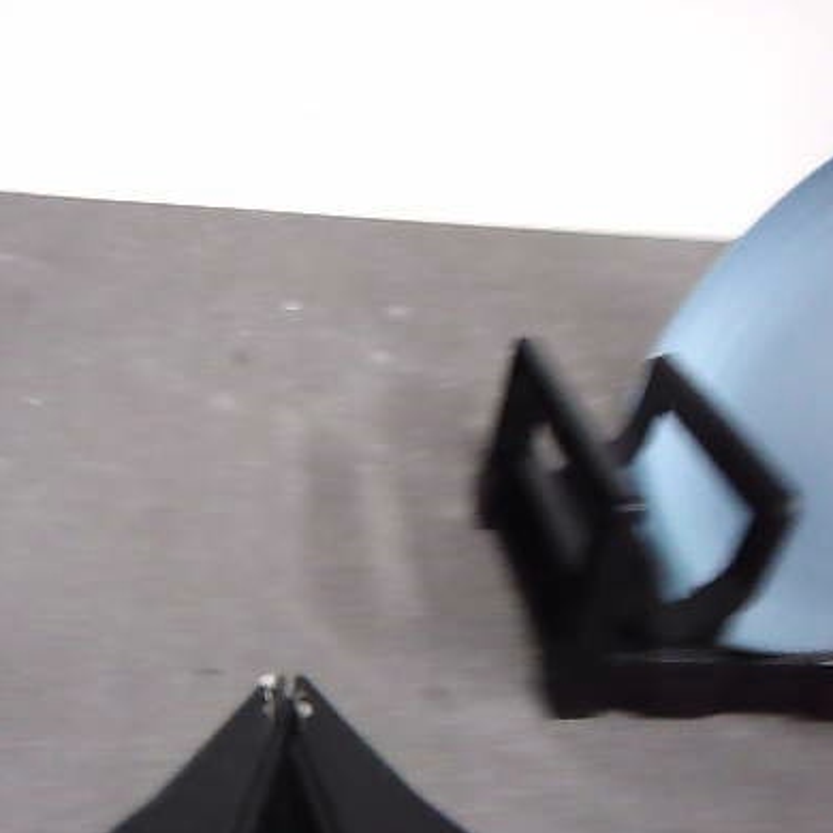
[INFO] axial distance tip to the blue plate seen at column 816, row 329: 245 millimeters
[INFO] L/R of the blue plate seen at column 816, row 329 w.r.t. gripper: right
